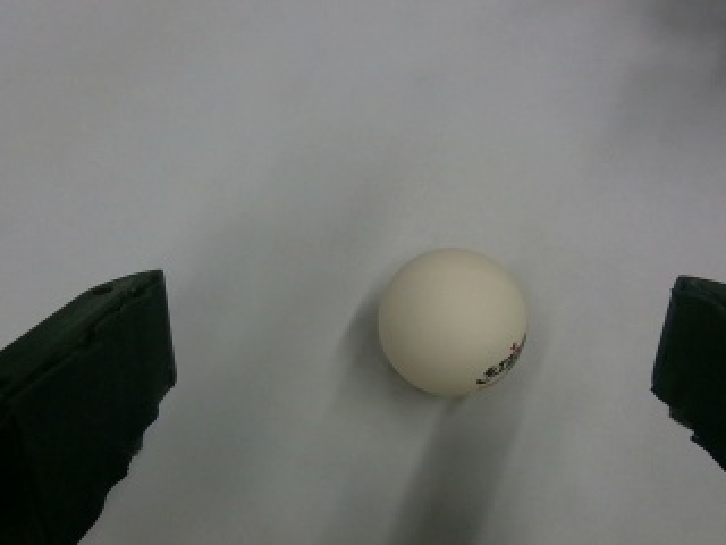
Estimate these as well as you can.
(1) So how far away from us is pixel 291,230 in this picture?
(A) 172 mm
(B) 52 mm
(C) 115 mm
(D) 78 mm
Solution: (A)
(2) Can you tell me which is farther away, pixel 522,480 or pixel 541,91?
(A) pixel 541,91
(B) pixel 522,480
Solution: (A)
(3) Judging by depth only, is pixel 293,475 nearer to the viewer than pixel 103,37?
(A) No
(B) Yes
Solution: (B)
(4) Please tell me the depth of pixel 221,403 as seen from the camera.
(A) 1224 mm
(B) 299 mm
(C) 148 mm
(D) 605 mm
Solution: (C)
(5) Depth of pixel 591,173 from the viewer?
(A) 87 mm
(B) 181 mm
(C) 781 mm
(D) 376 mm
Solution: (B)
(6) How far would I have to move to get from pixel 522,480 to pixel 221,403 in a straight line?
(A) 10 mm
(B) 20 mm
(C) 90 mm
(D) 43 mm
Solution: (C)
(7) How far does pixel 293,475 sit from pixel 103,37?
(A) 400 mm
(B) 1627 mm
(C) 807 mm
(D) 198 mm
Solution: (D)
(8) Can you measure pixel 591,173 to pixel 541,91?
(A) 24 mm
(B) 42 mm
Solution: (B)
